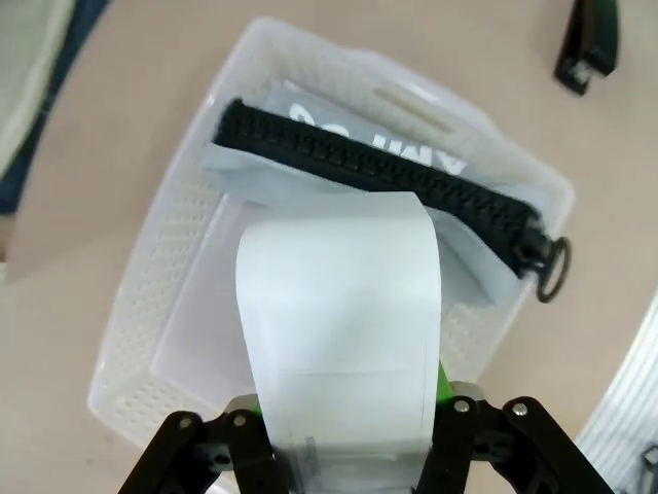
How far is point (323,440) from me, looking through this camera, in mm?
Maybe 95 mm.
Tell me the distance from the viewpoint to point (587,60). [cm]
Close to 20.3 cm.
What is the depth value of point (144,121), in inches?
Its depth is about 10.5 in.
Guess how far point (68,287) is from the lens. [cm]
It's roughly 28.4 cm from the lens.
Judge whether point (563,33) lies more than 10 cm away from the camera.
Yes.
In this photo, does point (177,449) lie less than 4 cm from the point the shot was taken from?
No.
